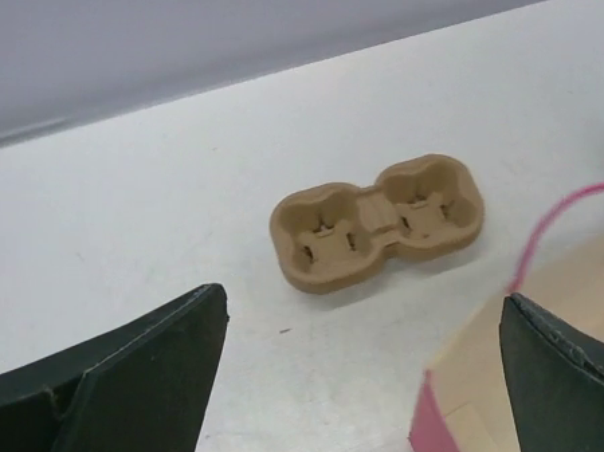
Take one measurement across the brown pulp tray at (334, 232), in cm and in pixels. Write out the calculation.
Actual span: about 21.4 cm
Edges: (276, 254), (475, 189)
Span in the image = sqrt((475 - 276)^2 + (254 - 189)^2) = 209 px
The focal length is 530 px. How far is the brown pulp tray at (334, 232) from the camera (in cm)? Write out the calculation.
Distance from the camera = focal length * actual span / span in the image = 530 * 21.4 / 209 = 54.3 cm
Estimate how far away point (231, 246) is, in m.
0.598
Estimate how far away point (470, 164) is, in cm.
64.1
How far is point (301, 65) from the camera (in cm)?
73.0
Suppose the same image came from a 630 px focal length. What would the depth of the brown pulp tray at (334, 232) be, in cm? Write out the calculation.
Distance from the camera = focal length * actual span / span in the image = 630 * 21.4 / 209 = 64.5 cm
